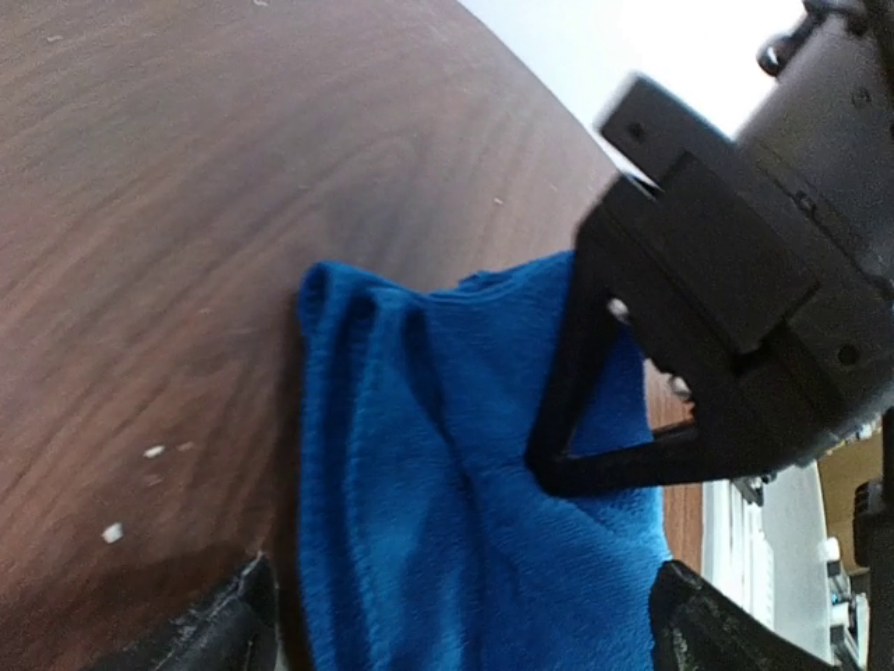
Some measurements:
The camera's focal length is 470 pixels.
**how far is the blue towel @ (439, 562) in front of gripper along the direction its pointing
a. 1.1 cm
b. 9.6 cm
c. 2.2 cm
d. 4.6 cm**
c.

